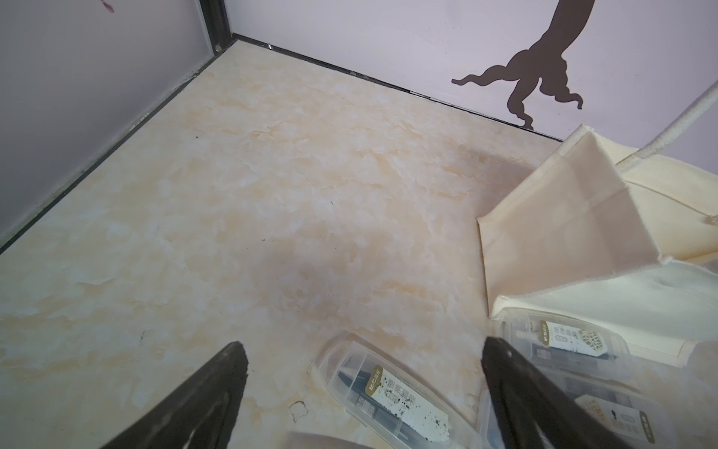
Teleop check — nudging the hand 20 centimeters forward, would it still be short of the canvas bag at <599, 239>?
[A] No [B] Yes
A

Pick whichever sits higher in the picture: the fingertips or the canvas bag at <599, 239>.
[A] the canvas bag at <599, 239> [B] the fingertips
A

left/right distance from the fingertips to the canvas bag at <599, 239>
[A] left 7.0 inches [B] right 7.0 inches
B

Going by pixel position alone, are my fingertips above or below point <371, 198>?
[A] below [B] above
A

